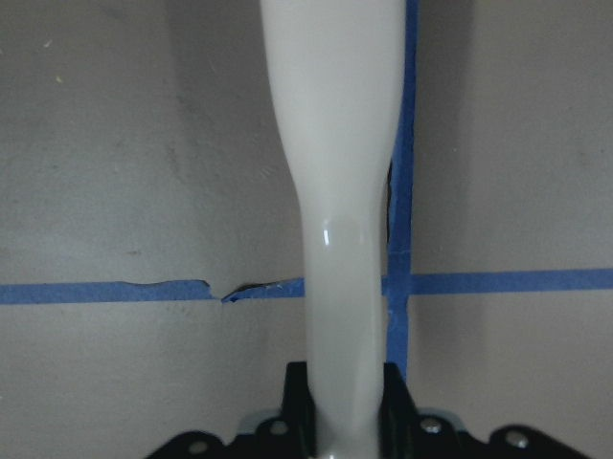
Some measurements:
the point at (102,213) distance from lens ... 19.0 cm
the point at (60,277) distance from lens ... 20.0 cm
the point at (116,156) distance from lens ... 18.2 cm
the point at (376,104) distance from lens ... 12.2 cm
